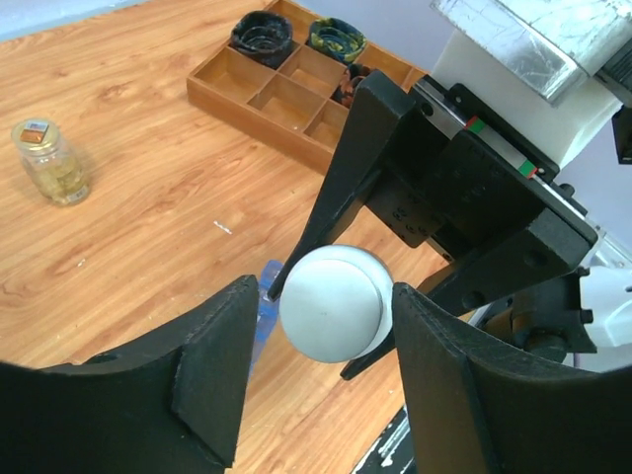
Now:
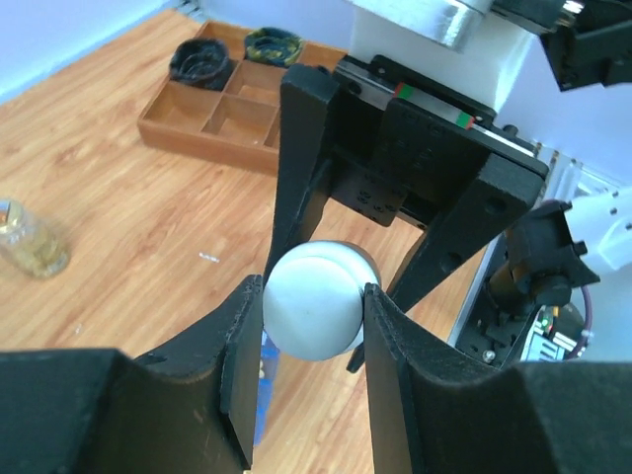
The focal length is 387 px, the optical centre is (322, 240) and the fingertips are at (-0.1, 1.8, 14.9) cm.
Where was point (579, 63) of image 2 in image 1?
out of view
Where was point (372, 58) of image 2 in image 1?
[452, 85]
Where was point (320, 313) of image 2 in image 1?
[338, 315]
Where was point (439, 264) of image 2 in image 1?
[462, 299]
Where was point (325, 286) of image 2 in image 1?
[347, 290]
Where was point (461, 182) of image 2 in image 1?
[506, 227]
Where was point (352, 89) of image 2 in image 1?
[423, 109]
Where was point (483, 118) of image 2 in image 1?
[545, 171]
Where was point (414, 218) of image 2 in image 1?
[442, 247]
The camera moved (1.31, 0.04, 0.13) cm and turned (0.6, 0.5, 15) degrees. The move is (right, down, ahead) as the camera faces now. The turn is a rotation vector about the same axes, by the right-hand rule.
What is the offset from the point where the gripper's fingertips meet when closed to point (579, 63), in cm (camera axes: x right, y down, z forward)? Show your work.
In image 1: out of view, so can't triangulate
Depth: about 17.4 cm
Right of the camera: about 11.7 cm
Down from the camera: about -8.1 cm
From the fingertips = (right, down, depth) - fingertips = (11.7, -8.1, 17.4) - (-0.1, 1.8, 14.9) = (11.8, -9.9, 2.5) cm
Between the fingers? no
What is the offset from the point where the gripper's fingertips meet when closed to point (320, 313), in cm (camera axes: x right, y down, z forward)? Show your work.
In image 1: (338, 315)
Lens distortion: small
With the camera's turn undone = (338, 315) rotated by (-0.6, -0.5, -15) degrees = (354, 313)
Shift in x = 354 - 320 = 34 px
Pixels from centre = 354 - 322 = 32 px
Depth = (focal length * move right - pixels from centre * move ahead) / shift = (387 * 1.31 - 32 * 0.13) / 34 = (506.97 - 4.16) / 34 = 502.81 / 34 = 14.8 cm
Right of the camera = (x - centre x) * depth / focal length = (320 - 322) * 14.8 / 387 = -0.1 cm
Down from the camera = (y - centre y) * depth / focal length = (313 - 240) * 14.8 / 387 = 2.8 cm
From the fingertips = (right, down, depth) - fingertips = (-0.1, 2.8, 14.8) - (-0.1, 1.8, 14.9) = (0.0, 1.0, -0.1) cm
Between the fingers? yes
